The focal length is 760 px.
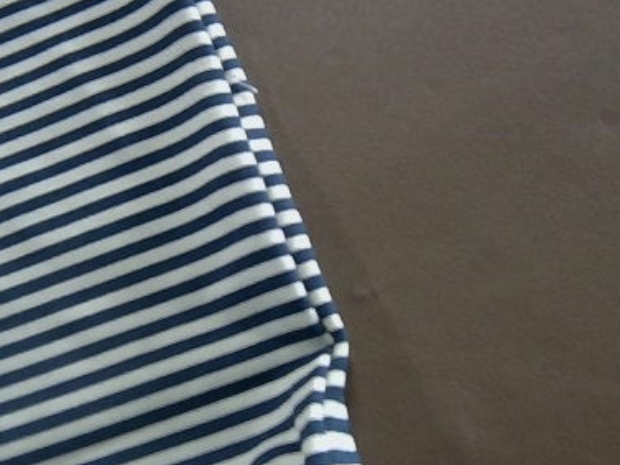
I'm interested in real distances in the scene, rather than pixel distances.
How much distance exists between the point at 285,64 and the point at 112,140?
50 millimetres

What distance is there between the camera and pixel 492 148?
18.5 centimetres

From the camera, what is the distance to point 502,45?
18.9 cm

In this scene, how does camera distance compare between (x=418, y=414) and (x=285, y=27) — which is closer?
(x=418, y=414)

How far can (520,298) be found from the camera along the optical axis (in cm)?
17.8

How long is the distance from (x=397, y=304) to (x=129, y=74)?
9.4 centimetres

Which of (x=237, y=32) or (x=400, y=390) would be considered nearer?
(x=400, y=390)

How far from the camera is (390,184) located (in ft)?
0.612

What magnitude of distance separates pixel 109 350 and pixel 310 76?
86mm

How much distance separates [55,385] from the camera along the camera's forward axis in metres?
0.191

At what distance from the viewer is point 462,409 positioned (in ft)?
0.576

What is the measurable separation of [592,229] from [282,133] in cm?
7.8

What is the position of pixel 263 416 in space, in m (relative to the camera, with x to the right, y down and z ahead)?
(-0.011, 0.044, 0.181)

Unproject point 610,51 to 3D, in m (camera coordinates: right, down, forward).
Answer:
(0.072, -0.043, 0.185)

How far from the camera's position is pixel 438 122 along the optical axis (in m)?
0.188

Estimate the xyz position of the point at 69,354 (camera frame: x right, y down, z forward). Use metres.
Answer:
(-0.061, 0.031, 0.192)

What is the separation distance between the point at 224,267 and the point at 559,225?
3.18 inches

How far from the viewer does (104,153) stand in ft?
0.659

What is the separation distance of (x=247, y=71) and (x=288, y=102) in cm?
1.4

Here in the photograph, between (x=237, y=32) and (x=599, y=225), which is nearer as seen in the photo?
(x=599, y=225)

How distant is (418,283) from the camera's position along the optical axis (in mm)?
182
